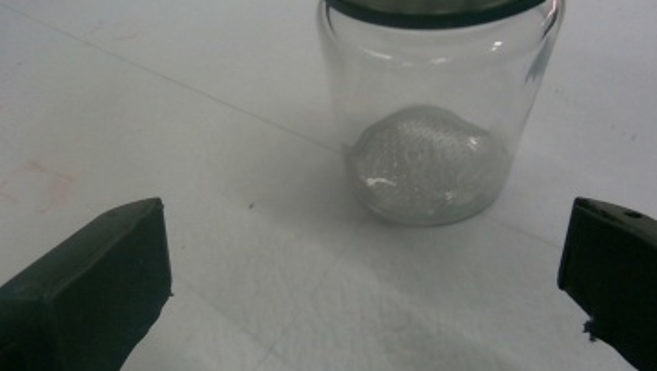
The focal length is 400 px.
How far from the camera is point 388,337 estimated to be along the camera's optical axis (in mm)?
143

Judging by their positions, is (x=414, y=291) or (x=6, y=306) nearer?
(x=6, y=306)

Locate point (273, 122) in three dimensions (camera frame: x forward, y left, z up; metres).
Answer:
(0.221, 0.030, 0.035)

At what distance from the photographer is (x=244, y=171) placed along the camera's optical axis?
0.202m

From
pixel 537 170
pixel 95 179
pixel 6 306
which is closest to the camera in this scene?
pixel 6 306

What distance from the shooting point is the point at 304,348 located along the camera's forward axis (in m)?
0.145

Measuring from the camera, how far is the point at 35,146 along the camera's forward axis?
9.45 inches

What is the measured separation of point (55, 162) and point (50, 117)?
1.86 inches

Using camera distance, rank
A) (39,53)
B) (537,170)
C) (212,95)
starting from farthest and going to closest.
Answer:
(39,53), (212,95), (537,170)

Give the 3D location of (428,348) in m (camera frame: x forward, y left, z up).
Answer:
(0.139, -0.035, -0.057)

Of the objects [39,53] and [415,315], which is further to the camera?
[39,53]

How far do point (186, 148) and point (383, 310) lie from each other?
0.139 metres

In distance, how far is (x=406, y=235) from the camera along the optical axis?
16.6 centimetres

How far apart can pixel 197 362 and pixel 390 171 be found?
0.110 meters

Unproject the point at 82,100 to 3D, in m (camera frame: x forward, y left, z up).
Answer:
(0.261, 0.163, 0.056)

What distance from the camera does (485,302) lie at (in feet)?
0.475

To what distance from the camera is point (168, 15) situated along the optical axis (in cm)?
31.4

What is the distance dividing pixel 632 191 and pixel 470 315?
0.290ft

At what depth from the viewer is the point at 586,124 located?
18.6 cm

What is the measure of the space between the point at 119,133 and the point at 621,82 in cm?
27.6

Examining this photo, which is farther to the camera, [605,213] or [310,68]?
[310,68]

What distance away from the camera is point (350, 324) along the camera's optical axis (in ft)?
0.486
